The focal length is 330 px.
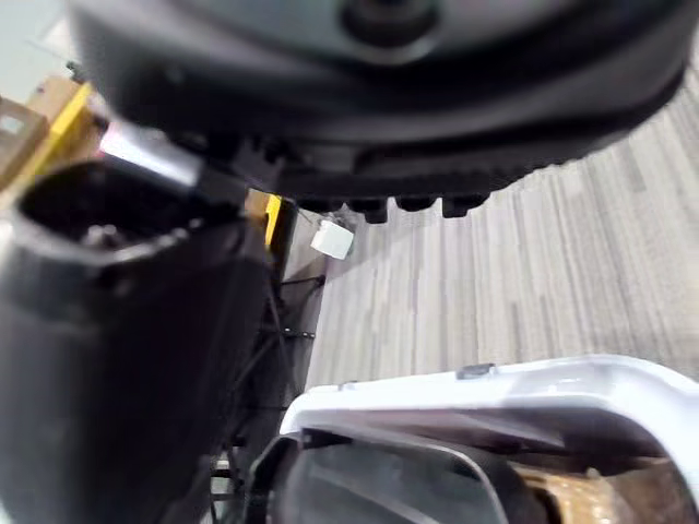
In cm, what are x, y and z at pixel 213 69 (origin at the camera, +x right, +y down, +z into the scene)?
(-1.9, -2.6, 4.3)

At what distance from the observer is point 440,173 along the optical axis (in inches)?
2.63

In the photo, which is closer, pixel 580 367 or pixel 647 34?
pixel 647 34

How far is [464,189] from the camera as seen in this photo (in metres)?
0.077

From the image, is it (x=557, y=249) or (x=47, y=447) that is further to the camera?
(x=557, y=249)

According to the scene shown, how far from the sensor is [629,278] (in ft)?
1.989

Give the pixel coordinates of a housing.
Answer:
(382, 486)

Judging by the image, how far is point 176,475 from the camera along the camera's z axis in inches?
2.66

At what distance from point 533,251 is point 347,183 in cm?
81.0

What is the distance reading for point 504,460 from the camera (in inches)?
5.80

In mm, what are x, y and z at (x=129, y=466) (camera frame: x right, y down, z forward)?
(-39, 34, 57)

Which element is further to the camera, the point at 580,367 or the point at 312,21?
the point at 580,367

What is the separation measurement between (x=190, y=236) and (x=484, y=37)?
0.051 metres

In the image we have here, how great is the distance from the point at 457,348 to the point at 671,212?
514 mm

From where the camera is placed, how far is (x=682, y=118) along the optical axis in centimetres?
59.8

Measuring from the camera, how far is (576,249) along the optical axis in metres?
0.694

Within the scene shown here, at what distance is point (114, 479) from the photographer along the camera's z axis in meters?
0.056

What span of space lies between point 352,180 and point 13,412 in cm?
6.6
